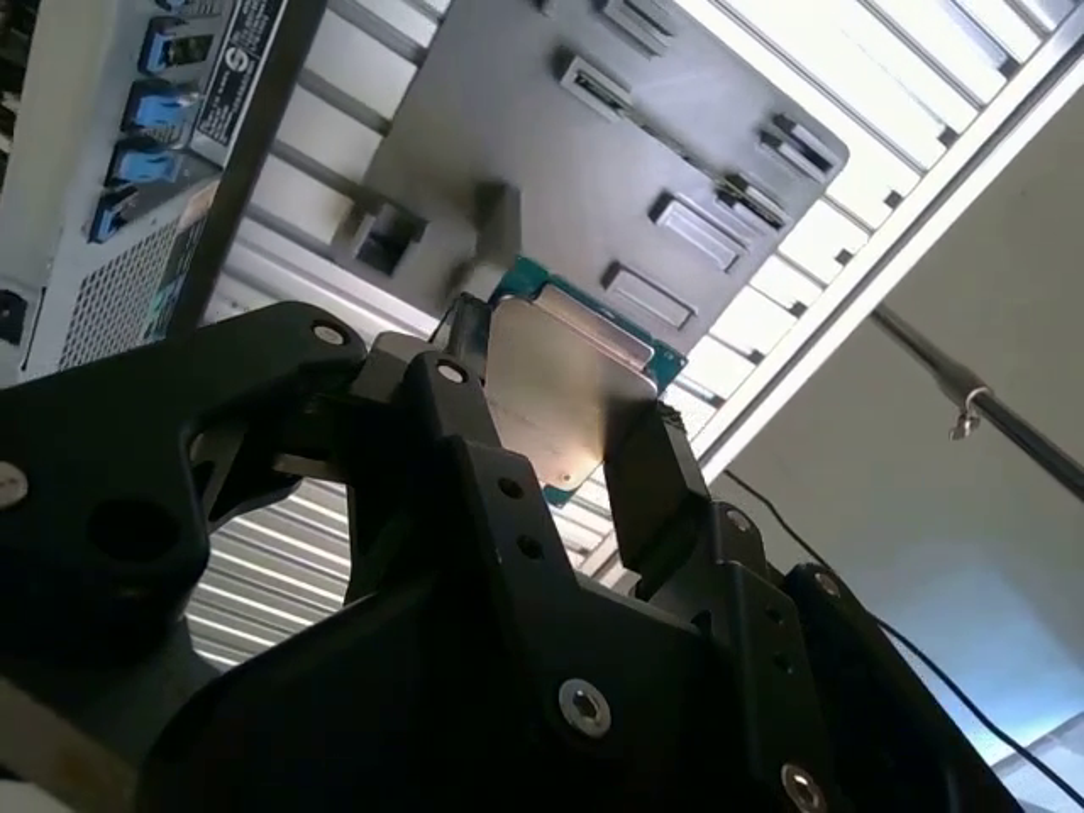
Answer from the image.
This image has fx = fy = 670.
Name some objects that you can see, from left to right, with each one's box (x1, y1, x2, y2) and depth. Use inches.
1. gray metal server: [0, 0, 283, 386], 8.2 in
2. black metal pole: [168, 0, 329, 335], 12.3 in
3. black metal pole: [872, 308, 1084, 501], 22.7 in

